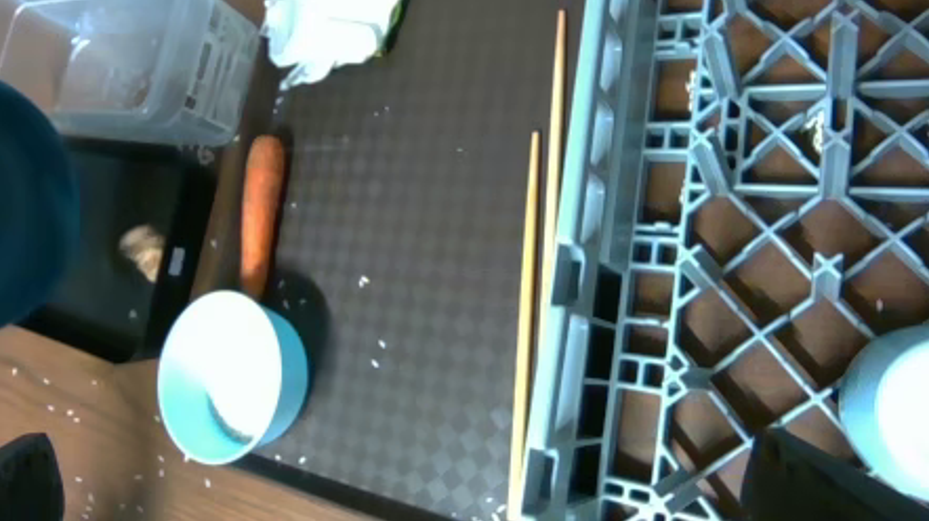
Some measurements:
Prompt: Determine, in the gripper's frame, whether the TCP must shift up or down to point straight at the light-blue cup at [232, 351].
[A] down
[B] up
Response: A

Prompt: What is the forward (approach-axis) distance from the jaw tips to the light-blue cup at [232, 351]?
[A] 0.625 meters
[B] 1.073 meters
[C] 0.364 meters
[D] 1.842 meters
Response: C

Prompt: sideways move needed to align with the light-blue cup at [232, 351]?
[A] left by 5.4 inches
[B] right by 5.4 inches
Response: A

